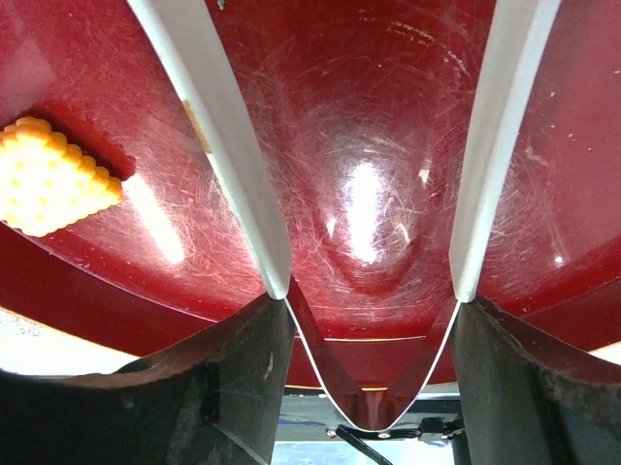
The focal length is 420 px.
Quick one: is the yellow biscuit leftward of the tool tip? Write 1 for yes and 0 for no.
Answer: 1
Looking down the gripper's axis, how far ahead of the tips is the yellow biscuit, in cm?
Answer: 1.2
